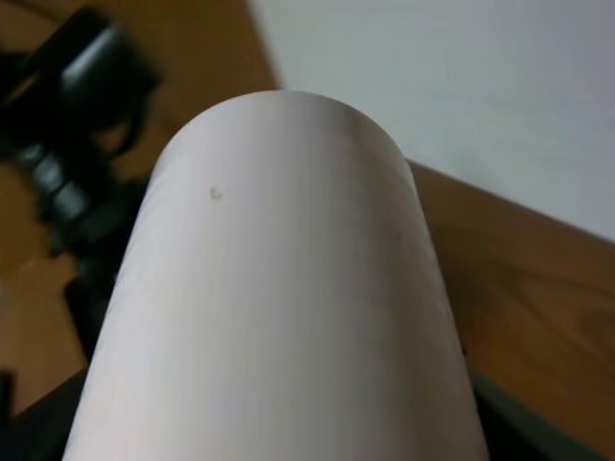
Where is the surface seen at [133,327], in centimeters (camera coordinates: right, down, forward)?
(-3.1, 1.7, 7.2)

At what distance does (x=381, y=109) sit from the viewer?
0.706 m

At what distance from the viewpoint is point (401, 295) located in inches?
3.09

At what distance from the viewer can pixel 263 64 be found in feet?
3.118

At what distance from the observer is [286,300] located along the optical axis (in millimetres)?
69

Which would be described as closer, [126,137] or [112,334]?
[112,334]

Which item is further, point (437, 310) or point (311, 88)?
point (311, 88)

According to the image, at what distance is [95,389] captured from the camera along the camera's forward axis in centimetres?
6.7

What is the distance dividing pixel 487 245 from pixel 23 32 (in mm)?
846

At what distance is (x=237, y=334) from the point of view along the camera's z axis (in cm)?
6.5

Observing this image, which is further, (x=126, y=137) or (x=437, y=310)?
(x=126, y=137)

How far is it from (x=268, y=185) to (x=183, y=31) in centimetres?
87.8

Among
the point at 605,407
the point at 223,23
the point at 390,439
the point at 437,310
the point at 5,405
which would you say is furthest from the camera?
the point at 223,23

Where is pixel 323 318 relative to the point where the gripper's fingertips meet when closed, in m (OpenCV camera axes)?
(0.012, -0.020, -0.026)

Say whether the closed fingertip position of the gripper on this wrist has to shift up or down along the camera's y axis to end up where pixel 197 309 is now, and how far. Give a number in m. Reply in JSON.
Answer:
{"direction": "up", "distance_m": 0.021}

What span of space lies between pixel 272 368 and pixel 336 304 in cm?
1.5

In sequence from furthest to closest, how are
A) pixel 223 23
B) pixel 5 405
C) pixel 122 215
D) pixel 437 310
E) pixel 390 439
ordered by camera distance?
pixel 223 23 → pixel 5 405 → pixel 122 215 → pixel 437 310 → pixel 390 439

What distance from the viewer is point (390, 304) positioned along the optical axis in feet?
0.247

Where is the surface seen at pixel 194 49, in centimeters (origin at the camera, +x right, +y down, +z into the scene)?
(-23.9, -38.2, 85.1)

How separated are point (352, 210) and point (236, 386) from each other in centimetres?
4.1

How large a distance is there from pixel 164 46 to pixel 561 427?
2.837 feet

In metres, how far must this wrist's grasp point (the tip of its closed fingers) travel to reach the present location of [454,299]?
0.432

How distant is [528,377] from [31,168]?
0.446 metres

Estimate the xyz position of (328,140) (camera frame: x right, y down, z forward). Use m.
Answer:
(0.005, -0.020, 0.095)

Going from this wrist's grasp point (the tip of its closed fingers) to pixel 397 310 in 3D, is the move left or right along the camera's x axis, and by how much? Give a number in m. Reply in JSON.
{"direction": "right", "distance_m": 0.025}

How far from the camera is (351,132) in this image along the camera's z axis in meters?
0.100

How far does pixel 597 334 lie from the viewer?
0.409 meters
